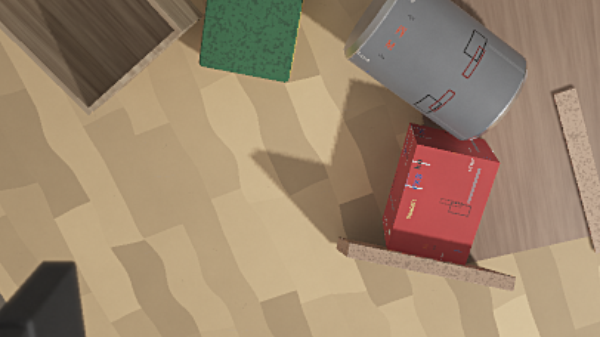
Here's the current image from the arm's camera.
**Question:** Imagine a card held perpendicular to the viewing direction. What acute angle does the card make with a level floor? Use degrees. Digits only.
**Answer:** 22

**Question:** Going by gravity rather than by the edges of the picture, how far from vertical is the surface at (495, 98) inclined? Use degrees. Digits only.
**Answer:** 82

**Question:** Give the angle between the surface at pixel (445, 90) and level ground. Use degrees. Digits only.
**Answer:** 17

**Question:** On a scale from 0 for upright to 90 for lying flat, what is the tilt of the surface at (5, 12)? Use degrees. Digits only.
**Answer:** 0

